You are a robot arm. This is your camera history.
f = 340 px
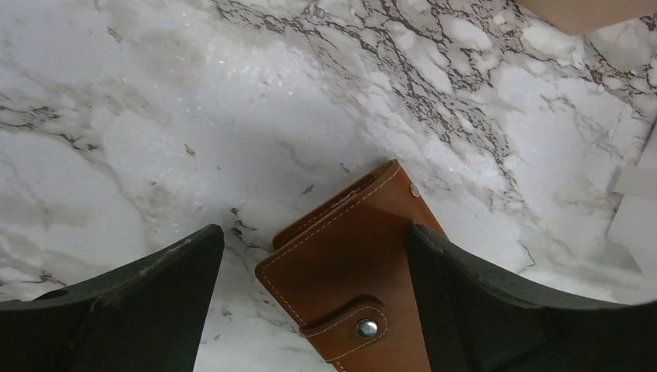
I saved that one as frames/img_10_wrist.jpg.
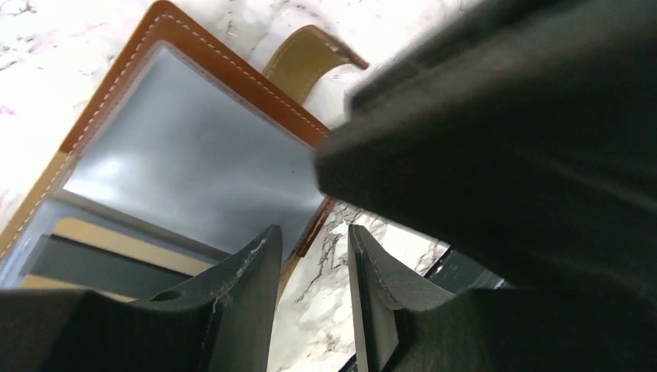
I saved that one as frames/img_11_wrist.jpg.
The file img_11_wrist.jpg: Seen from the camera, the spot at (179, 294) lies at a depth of 7.3 cm.
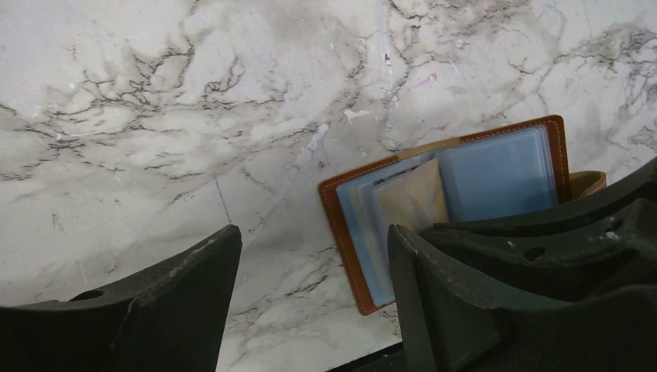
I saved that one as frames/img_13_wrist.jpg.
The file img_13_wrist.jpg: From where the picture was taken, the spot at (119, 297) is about 7.0 cm away.
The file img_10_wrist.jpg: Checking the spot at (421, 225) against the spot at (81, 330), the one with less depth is the spot at (81, 330).
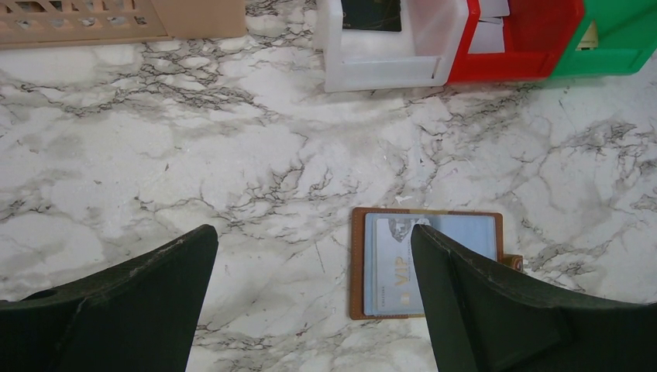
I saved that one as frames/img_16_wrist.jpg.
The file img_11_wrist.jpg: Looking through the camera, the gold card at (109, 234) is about 11.2 cm away.
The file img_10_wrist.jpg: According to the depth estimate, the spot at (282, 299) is 15.1 cm from the camera.
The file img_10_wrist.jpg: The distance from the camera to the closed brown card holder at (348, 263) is 14.8 cm.
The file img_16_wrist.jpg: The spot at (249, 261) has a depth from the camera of 29.8 cm.
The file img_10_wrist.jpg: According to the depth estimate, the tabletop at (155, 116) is 14.4 cm from the camera.
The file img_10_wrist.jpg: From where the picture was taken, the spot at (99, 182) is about 14.7 cm away.
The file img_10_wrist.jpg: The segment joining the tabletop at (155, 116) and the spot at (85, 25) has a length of 4.3 cm.
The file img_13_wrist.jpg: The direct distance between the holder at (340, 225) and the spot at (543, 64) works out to 21.4 cm.
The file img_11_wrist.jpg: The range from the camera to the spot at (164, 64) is 11.1 cm.
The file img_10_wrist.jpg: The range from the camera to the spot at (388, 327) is 15.6 cm.
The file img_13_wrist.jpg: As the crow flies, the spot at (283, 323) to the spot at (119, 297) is 16.7 cm.
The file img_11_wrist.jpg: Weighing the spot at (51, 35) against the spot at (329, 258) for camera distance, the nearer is the spot at (51, 35).
